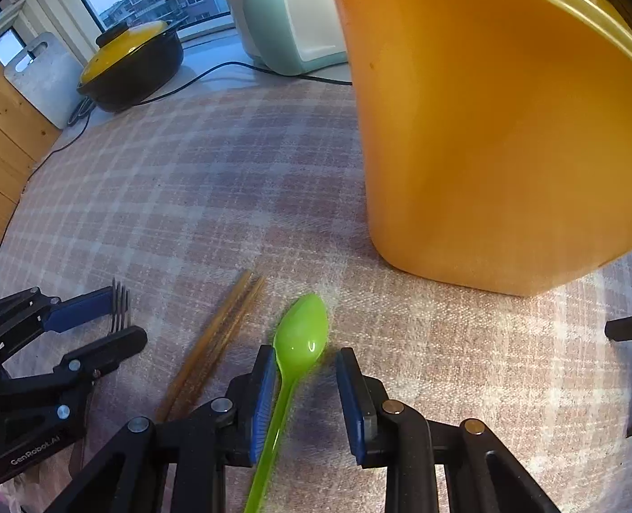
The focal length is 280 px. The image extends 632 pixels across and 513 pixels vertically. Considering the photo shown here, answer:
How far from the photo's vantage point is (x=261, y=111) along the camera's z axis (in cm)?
20.6

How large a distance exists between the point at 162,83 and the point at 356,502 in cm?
45.9

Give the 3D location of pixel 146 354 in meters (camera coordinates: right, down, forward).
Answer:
(-0.101, 0.057, 0.136)

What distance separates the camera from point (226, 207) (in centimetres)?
16.8

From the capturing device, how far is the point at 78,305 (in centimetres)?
12.3

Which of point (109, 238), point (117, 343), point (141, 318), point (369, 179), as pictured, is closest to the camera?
point (369, 179)

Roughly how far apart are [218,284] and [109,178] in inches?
7.43

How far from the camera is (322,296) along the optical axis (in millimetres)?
137

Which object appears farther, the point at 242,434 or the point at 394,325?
the point at 394,325

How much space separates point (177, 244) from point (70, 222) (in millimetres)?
168

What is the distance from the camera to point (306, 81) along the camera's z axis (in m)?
0.218

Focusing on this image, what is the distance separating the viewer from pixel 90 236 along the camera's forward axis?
18.4 centimetres

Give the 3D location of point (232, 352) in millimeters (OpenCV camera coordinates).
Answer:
(-43, 49, 131)

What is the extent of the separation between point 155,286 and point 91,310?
0.050 meters

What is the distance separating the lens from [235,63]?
250mm

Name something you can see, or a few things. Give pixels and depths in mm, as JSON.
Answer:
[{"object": "green spoon", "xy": [300, 342], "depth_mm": 118}]

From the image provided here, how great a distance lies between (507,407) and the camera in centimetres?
10.1

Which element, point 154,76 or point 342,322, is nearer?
point 342,322
